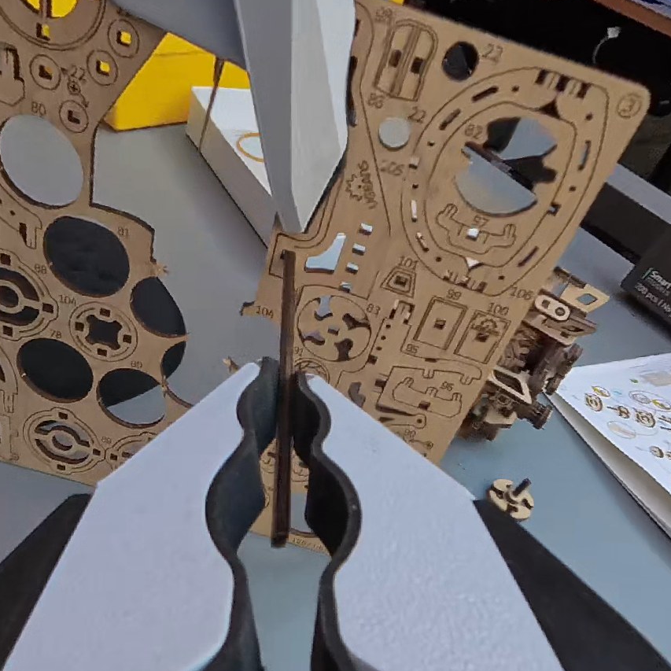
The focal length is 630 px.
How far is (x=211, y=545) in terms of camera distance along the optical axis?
82 mm

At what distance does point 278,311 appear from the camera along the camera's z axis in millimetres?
184

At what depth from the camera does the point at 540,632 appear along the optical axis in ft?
0.234

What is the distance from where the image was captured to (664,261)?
45.4 centimetres

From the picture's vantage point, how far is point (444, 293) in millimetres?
177

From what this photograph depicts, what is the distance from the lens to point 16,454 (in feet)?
0.742

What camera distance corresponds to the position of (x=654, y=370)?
413 millimetres
